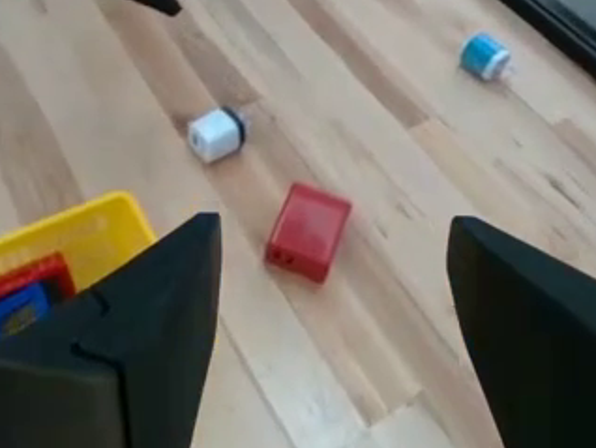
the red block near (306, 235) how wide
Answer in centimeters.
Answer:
4.3 centimeters
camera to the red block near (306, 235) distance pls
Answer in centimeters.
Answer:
41.1 centimeters
